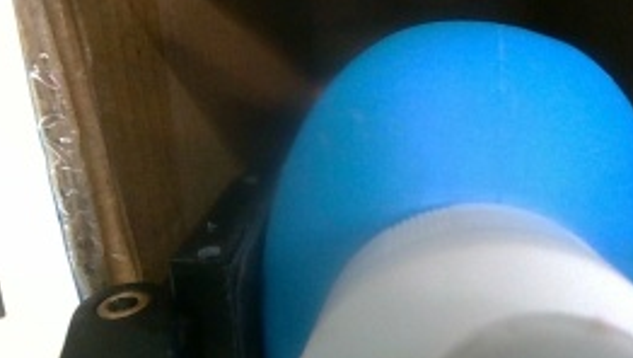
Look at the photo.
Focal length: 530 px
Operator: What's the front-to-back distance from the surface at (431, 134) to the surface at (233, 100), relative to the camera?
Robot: Approx. 5.2 centimetres.
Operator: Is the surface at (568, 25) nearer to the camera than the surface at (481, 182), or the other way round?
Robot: The surface at (481, 182).
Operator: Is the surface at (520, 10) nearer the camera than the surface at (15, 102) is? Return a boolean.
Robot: True
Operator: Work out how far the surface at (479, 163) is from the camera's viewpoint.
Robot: Approx. 6.6 centimetres.
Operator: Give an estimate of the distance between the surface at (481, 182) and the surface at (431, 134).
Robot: Approx. 0.9 centimetres.
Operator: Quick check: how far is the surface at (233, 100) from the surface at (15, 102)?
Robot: Approx. 20.4 centimetres.
